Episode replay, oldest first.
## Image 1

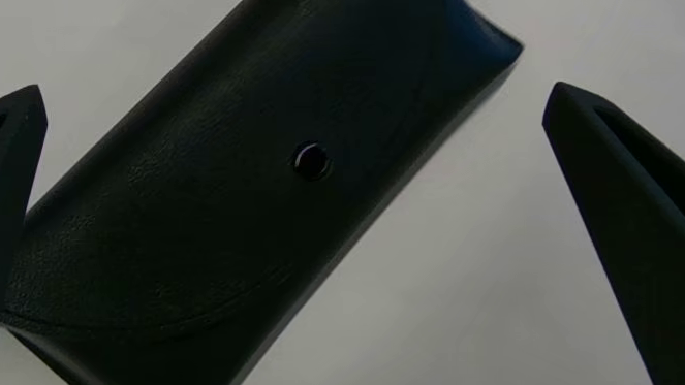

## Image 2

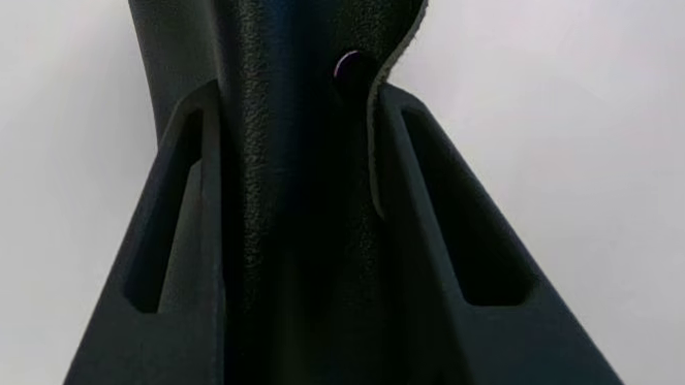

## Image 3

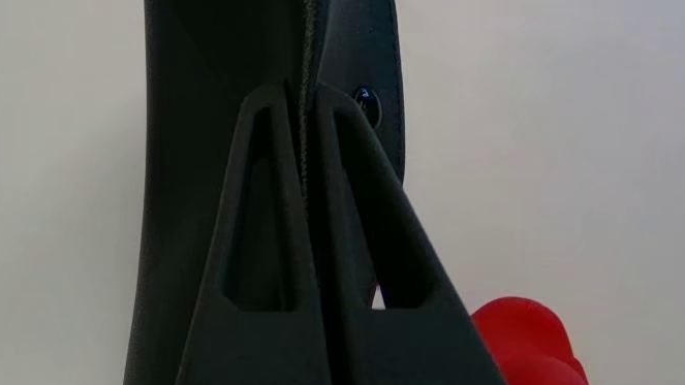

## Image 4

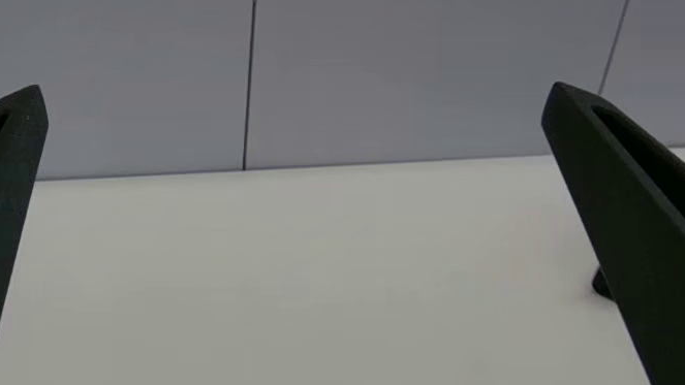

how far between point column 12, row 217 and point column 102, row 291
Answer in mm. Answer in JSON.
{"result_mm": 438}
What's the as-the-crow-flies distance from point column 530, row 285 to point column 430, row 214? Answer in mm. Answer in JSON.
{"result_mm": 121}
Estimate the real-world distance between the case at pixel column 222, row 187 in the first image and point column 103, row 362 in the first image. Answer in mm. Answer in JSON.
{"result_mm": 53}
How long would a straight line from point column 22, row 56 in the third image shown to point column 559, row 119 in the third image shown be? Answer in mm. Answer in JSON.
{"result_mm": 218}
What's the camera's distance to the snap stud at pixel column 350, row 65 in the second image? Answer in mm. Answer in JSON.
{"result_mm": 108}
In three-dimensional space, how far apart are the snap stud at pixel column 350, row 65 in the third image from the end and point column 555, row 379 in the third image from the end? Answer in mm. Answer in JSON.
{"result_mm": 57}
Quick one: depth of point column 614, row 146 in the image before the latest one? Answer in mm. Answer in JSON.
{"result_mm": 285}
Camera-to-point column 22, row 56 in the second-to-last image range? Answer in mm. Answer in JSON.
{"result_mm": 242}
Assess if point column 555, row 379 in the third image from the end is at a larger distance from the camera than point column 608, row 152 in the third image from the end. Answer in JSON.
{"result": false}
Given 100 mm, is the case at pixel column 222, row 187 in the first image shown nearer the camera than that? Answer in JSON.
{"result": false}
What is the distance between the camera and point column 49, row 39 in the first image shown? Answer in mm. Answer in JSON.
{"result_mm": 224}
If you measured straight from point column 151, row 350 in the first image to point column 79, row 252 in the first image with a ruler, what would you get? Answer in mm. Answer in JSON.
{"result_mm": 31}
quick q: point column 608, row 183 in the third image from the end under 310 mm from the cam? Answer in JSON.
{"result": true}
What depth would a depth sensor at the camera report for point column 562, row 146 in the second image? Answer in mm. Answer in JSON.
{"result_mm": 212}
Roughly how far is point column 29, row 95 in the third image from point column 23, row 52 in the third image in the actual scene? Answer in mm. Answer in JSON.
{"result_mm": 22}
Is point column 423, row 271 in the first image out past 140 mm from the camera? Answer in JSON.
{"result": true}
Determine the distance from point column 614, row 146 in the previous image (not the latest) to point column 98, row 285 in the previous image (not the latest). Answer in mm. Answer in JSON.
{"result_mm": 208}
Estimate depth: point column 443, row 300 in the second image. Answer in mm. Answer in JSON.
{"result_mm": 80}
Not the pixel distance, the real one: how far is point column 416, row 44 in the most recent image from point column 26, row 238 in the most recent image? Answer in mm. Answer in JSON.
{"result_mm": 420}
